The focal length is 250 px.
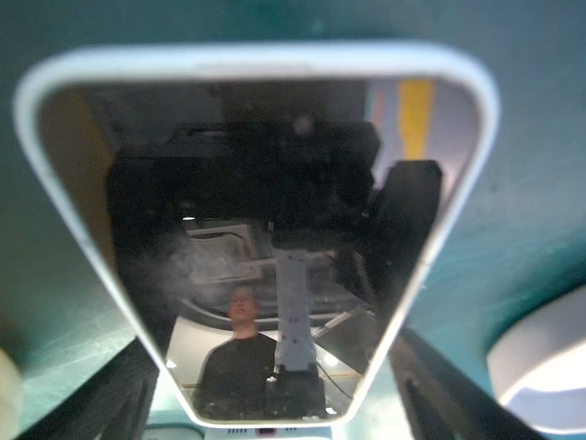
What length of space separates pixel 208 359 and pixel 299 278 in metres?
0.048

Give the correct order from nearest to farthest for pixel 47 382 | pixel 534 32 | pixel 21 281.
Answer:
1. pixel 534 32
2. pixel 21 281
3. pixel 47 382

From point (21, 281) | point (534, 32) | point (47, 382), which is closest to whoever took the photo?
point (534, 32)

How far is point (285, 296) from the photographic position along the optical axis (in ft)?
0.256

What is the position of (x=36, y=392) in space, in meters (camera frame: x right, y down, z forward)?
(-0.118, 0.074, 0.107)

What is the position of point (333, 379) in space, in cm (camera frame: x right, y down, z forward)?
(1.6, 5.9, 10.5)

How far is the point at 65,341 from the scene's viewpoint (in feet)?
0.285

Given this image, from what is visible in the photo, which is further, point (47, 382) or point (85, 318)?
point (47, 382)

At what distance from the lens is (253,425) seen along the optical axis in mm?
120

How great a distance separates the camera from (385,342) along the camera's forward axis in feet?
0.316

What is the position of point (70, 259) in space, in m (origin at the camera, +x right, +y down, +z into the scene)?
(-0.063, 0.010, 0.066)

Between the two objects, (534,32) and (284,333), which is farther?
(284,333)

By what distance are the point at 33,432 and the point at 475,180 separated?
0.376ft

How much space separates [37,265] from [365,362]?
0.113 metres

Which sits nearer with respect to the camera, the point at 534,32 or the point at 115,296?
the point at 534,32

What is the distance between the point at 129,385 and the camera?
0.076m

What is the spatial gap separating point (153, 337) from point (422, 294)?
91 mm

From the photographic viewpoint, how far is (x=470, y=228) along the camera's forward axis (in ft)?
0.240

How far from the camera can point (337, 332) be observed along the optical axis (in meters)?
0.090

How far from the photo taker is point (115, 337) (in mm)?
87

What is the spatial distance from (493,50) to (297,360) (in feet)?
0.317

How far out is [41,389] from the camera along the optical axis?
105mm

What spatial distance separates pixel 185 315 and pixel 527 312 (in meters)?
0.118
